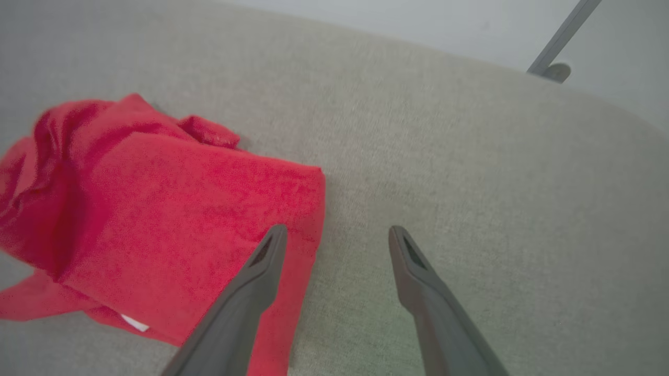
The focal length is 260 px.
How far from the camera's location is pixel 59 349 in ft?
0.557

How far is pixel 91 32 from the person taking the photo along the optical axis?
314 mm

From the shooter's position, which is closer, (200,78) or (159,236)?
(159,236)

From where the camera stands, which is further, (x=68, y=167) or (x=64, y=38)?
(x=64, y=38)

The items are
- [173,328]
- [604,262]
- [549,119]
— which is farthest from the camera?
[549,119]

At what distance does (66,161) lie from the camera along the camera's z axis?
0.551ft

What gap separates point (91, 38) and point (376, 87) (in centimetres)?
36.1

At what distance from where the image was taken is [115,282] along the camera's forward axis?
15.5cm

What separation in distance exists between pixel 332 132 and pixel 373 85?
83 millimetres

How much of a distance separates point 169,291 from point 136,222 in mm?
49

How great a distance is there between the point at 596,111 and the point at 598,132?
38 millimetres

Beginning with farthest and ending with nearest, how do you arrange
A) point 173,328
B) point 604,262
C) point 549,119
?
point 549,119
point 604,262
point 173,328

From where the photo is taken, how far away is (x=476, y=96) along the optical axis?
0.935ft

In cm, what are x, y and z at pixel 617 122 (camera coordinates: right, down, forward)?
(33.4, -7.8, 28.7)

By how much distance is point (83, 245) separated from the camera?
0.161 m

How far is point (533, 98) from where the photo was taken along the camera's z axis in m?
0.294

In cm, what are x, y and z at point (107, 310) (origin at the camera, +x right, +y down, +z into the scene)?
(-15.0, 8.1, 16.5)

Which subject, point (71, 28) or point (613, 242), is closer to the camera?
point (613, 242)

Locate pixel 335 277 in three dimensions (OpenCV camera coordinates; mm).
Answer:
(1, 65, 188)

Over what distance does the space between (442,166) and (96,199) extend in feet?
0.867

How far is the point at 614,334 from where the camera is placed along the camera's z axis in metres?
0.178

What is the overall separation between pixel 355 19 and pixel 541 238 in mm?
444

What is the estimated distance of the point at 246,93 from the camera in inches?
10.31
